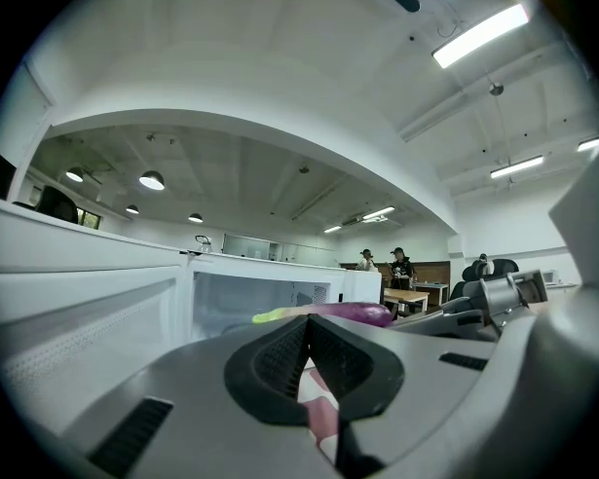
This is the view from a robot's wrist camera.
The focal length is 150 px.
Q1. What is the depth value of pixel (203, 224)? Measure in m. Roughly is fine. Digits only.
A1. 4.6

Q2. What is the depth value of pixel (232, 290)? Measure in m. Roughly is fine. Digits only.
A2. 0.5

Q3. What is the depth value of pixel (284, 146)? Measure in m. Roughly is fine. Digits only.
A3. 1.3

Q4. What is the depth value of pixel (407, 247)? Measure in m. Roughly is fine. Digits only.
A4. 3.9

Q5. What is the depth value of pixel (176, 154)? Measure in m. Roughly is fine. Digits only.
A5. 2.6

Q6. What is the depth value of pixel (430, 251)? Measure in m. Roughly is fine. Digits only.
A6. 3.3

